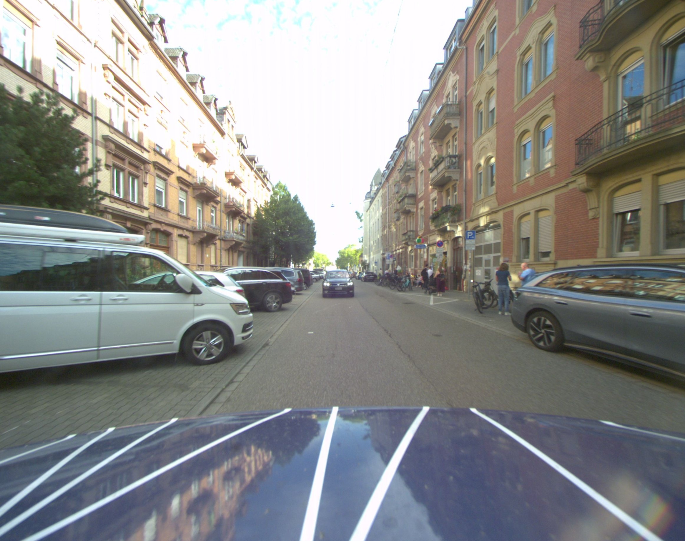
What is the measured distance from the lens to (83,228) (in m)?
3.81

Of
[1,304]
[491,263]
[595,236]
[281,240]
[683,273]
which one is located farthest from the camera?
[281,240]

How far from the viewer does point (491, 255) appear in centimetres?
1462

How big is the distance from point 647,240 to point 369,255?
182 feet

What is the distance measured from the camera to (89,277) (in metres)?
3.46

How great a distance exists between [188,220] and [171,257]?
3770 mm

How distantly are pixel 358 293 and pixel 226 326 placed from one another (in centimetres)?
1514

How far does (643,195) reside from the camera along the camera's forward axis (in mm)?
7209

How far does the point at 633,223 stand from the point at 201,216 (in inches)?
1056

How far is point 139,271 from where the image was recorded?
12.8ft

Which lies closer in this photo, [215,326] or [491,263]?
[215,326]

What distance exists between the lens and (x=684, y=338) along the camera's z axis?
3.02m

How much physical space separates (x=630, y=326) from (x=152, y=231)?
71.6 ft

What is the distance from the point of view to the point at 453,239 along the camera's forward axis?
1870cm

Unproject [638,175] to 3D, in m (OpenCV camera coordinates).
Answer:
(7.84, -2.50, 7.33)

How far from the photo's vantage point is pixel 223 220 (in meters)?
28.0

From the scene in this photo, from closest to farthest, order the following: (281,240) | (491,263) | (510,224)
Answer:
1. (510,224)
2. (491,263)
3. (281,240)

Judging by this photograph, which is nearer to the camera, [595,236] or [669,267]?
[669,267]

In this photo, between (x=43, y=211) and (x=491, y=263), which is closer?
(x=43, y=211)

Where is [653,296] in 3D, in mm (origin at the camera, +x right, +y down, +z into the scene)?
(4281, 366, 3799)

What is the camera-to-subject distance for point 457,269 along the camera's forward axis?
60.7 feet

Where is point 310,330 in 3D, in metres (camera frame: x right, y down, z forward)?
(-0.91, 1.69, 7.54)

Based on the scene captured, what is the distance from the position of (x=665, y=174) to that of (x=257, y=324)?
11234mm
